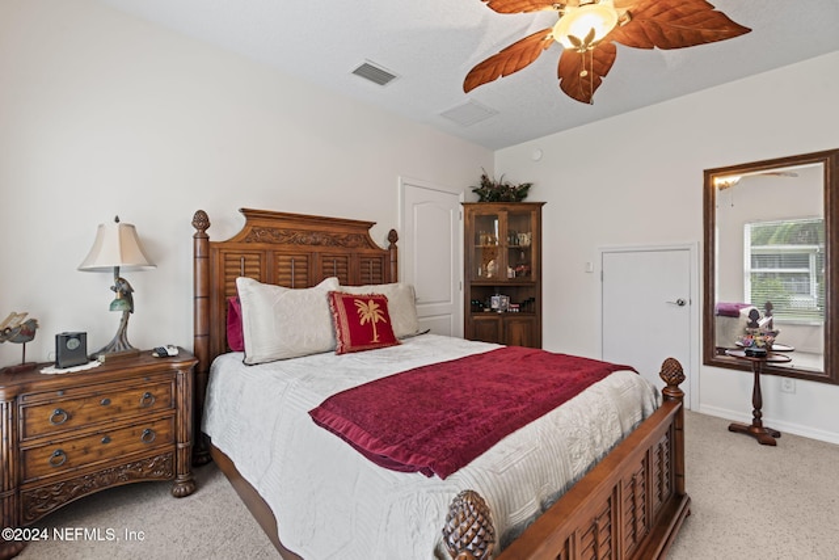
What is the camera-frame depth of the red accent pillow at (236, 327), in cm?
253.7
